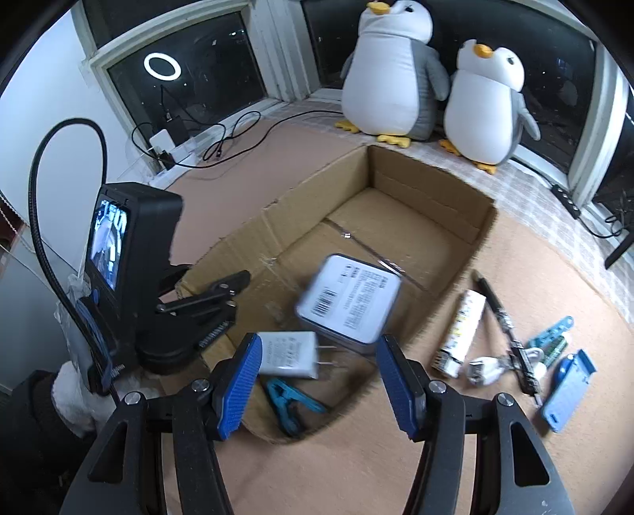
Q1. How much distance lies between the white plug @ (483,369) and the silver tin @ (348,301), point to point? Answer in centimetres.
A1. 12.8cm

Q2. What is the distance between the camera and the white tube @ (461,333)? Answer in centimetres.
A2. 17.8cm

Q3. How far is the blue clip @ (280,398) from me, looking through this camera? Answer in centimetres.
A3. 17.1cm

